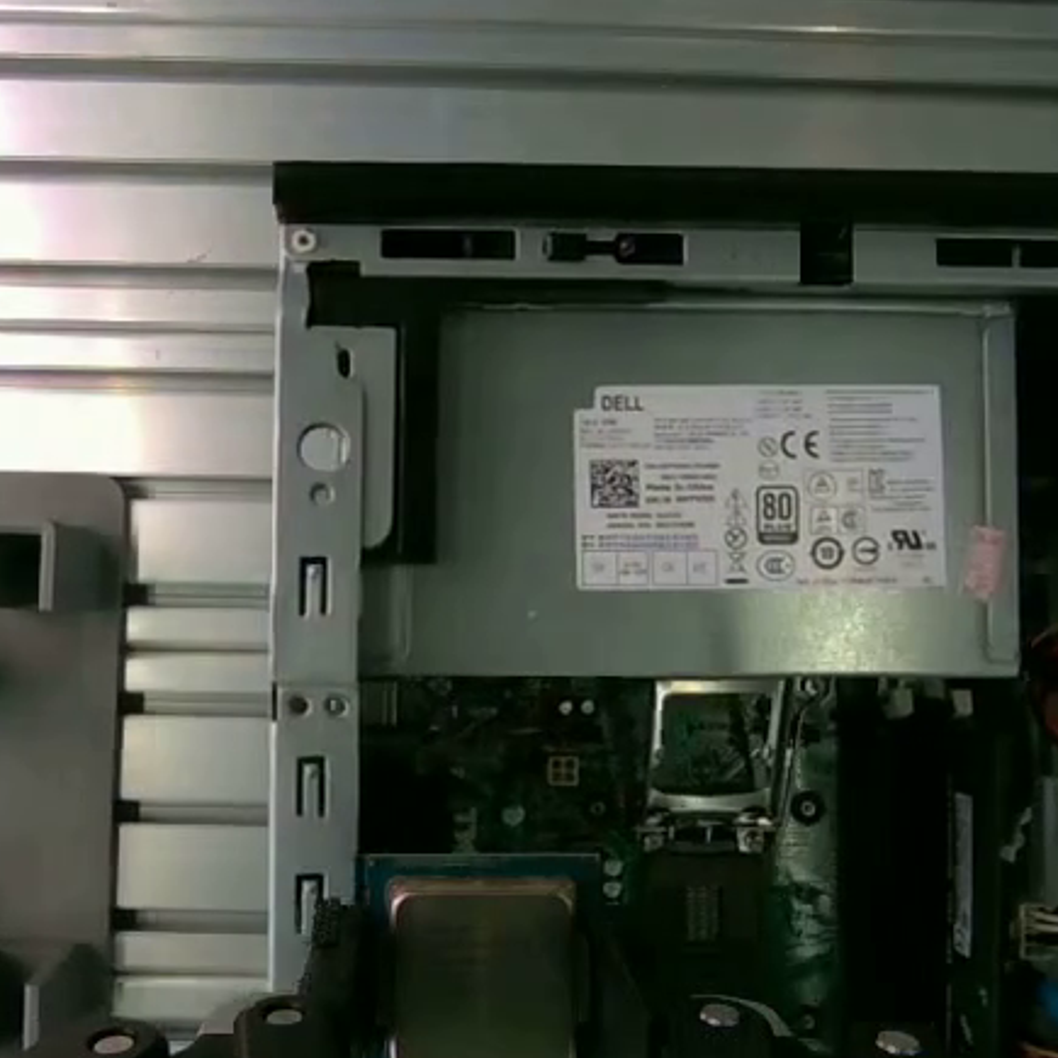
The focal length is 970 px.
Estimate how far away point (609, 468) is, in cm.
20.0
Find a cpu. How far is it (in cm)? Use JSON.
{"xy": [480, 974], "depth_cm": 14.6}
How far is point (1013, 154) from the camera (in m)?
0.365
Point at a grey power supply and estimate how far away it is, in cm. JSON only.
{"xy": [721, 504], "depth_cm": 20.0}
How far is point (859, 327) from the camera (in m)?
0.201
